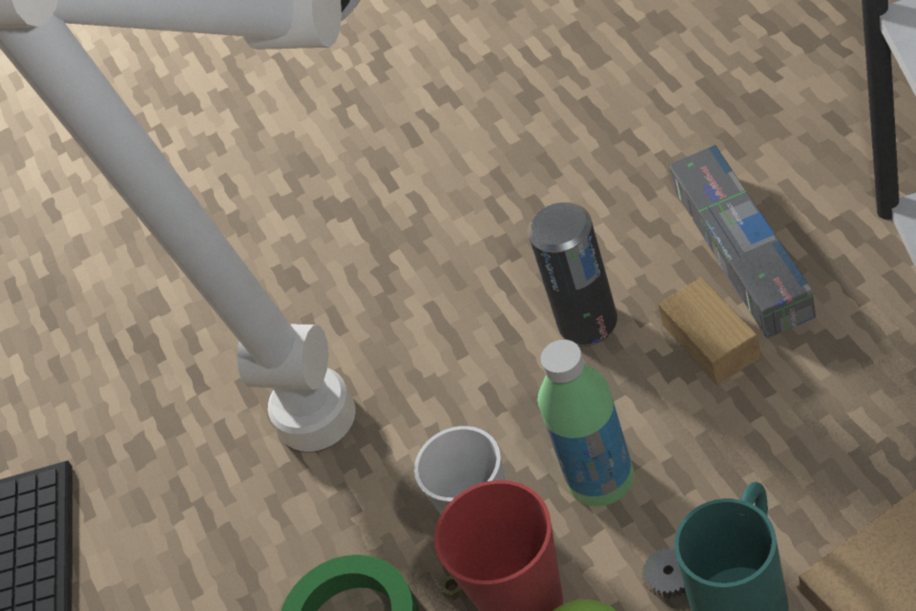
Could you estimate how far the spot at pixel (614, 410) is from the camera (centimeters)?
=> 125 cm
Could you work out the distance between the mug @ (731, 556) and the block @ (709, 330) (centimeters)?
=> 21 cm
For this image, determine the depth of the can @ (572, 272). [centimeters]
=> 133 cm
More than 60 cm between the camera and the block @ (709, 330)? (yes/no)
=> Yes
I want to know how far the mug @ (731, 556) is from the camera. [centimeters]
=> 123 cm
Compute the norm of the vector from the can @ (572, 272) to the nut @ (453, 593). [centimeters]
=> 28 cm
